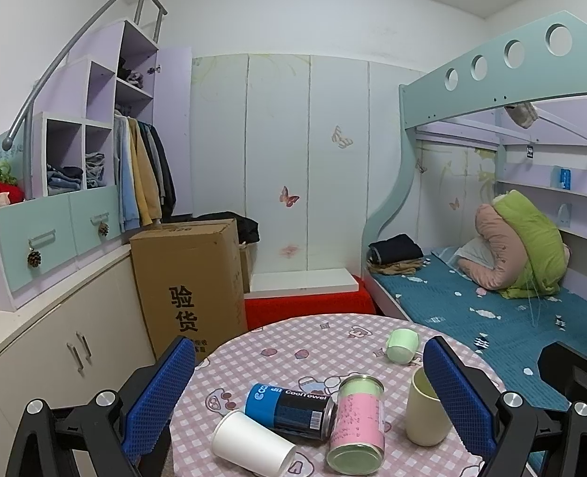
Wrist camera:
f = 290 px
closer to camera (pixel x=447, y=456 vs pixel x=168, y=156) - pixel x=447, y=456
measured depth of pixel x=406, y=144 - 1.78 meters
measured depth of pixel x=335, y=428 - 0.29 meters
